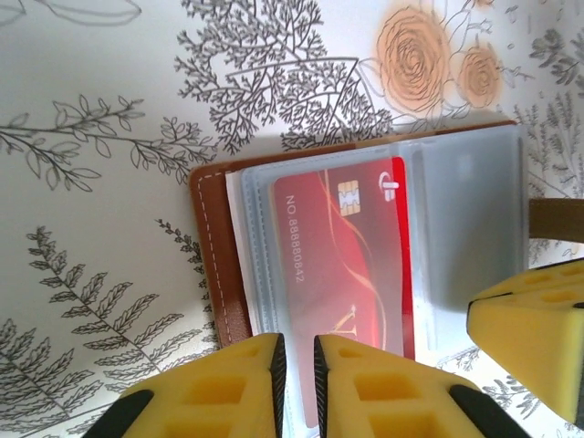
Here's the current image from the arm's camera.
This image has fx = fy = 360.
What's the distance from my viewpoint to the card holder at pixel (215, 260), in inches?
4.2 in.

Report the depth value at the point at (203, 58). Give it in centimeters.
10.1 cm.

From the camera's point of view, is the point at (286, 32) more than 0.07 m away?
Yes.

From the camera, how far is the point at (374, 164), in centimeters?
12.2 cm.

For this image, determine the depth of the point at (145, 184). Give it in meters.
0.097 m.

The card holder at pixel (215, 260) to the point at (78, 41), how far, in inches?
2.6 in.

